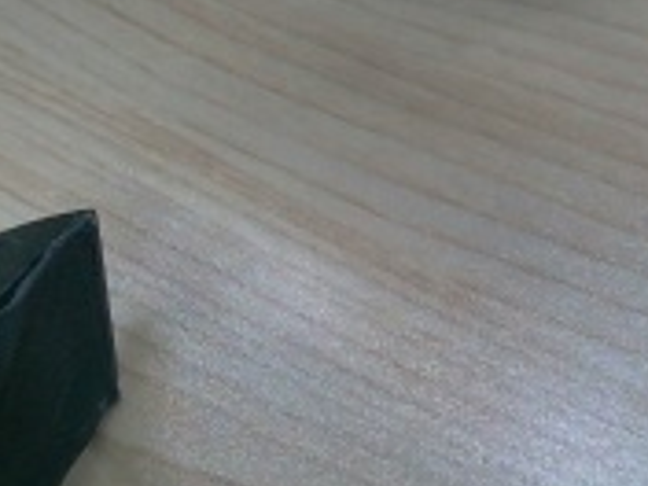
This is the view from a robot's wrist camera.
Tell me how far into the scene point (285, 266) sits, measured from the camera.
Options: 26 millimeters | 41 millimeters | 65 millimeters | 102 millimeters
102 millimeters
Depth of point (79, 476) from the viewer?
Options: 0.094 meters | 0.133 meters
0.094 meters
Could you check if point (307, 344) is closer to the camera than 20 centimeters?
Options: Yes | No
Yes
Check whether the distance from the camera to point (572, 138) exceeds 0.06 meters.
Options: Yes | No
Yes
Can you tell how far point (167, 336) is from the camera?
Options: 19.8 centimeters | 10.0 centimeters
10.0 centimeters
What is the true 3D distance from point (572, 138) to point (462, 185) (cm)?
1.7 centimeters
